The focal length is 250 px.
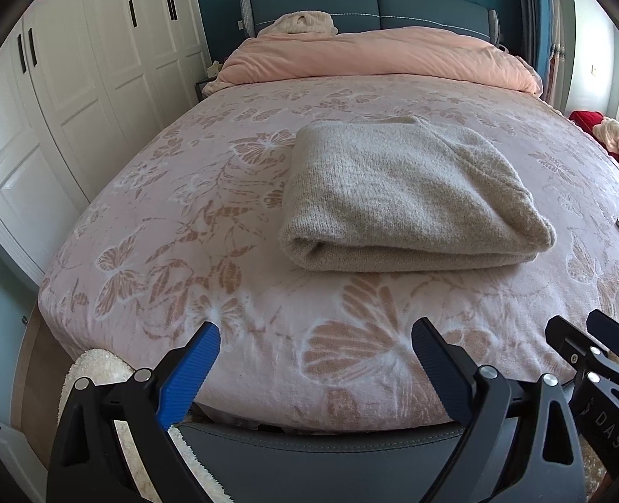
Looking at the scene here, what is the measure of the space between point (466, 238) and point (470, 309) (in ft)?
0.19

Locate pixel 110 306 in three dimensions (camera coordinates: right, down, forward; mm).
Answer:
(-221, 61, 209)

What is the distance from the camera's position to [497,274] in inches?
7.34

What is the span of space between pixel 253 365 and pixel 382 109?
0.55 metres

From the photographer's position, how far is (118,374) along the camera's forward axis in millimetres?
164

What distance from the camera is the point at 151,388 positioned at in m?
0.06

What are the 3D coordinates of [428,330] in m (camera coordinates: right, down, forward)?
(0.052, 0.034, 0.097)

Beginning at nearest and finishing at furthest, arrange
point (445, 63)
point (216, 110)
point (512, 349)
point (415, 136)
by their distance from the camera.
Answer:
point (512, 349) → point (415, 136) → point (216, 110) → point (445, 63)

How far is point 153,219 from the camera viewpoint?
0.972 ft

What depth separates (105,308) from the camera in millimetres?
208

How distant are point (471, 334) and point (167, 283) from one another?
27.9cm

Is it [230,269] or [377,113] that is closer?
[230,269]

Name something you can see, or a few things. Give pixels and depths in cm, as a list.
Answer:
- folded beige sweater (409,197): 18.4 cm
- peach duvet (376,59): 75.2 cm
- bed (172,238): 26.4 cm

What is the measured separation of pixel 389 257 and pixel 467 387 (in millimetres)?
139

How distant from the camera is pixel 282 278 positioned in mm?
214

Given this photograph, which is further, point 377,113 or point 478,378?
point 377,113

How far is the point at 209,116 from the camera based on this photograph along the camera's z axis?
587 mm

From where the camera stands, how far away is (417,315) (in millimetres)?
178
